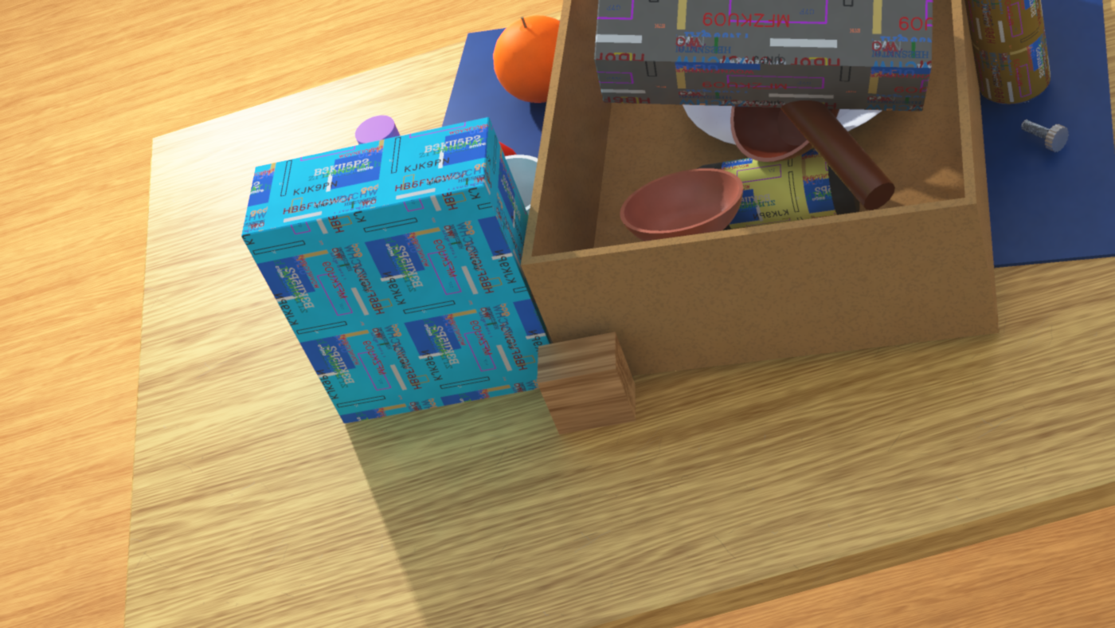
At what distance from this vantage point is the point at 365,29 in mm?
2861

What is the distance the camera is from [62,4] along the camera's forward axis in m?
3.168

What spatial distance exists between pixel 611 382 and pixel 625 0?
259 mm

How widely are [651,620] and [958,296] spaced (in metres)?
0.293

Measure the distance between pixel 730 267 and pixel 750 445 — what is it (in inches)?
4.73

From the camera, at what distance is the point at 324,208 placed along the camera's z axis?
1250 millimetres

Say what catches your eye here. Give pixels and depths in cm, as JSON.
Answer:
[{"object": "bowl", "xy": [683, 204], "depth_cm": 136.8}, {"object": "box", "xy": [765, 52], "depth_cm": 126.1}]

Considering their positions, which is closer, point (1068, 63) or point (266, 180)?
point (266, 180)

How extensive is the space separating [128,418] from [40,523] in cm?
17.6

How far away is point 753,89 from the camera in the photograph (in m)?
1.302

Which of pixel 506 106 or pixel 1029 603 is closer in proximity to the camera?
pixel 506 106

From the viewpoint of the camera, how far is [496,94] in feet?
5.279

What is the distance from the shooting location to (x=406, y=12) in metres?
2.861

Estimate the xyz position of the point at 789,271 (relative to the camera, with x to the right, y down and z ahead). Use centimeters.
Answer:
(15.3, -2.8, 124.6)

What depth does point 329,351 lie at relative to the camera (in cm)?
133.2

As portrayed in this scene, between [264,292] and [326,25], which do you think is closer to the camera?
[264,292]

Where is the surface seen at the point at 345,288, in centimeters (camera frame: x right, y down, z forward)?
(-14.4, -1.7, 128.9)

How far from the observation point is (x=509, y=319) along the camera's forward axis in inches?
51.42
